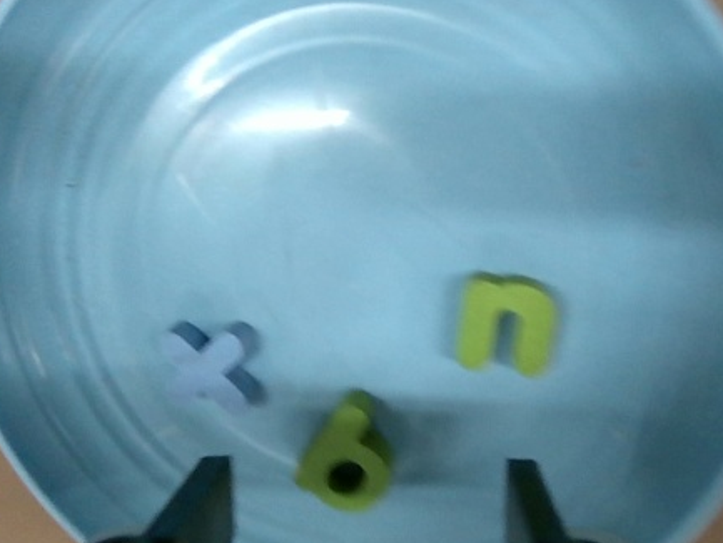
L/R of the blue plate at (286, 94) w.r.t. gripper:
left
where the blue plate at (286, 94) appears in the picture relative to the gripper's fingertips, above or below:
above
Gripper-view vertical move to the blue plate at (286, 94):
up
